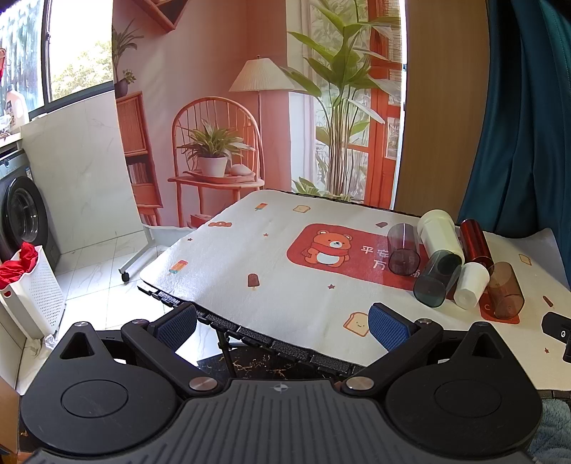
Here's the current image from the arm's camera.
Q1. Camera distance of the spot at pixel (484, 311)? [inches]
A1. approximately 14.1 inches

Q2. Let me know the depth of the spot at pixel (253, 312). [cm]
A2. approximately 40.6 centimetres

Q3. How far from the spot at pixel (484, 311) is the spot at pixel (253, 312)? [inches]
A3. approximately 16.0 inches

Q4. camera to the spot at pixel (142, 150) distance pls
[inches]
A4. approximately 41.4 inches

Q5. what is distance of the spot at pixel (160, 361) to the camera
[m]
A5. approximately 0.068 metres

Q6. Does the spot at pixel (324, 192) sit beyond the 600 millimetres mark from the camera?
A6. yes

